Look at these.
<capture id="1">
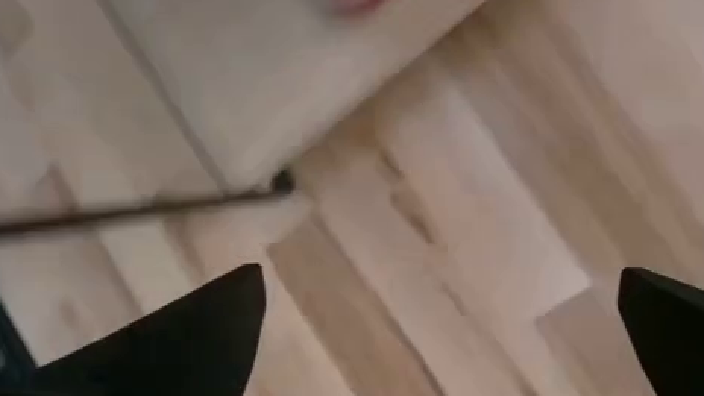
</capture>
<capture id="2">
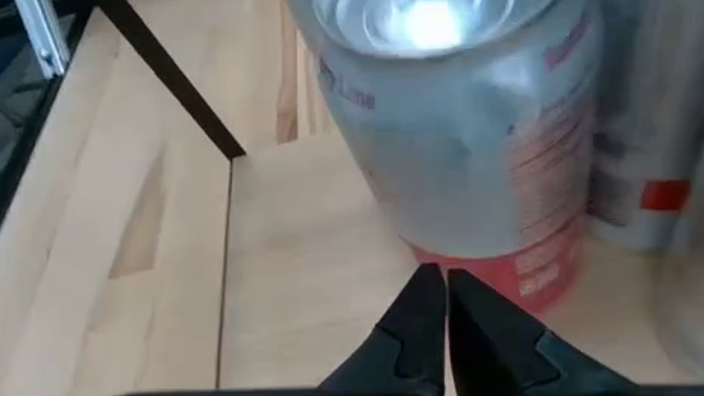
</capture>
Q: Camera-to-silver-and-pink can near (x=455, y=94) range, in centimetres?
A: 9
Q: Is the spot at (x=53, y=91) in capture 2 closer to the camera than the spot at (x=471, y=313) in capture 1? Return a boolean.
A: false
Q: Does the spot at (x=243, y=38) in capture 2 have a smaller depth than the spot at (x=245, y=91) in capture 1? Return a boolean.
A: false
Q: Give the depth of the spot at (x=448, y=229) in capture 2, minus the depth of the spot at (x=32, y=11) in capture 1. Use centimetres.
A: -20
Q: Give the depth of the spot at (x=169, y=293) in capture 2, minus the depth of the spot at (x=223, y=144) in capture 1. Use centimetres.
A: 7
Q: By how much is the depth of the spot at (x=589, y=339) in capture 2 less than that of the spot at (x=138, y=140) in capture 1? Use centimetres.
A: 13
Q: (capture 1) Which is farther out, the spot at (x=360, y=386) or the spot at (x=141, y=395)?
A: spot at (x=360, y=386)
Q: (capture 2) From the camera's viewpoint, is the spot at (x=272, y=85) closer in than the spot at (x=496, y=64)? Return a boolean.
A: false
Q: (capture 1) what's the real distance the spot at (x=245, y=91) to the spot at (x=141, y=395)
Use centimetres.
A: 17
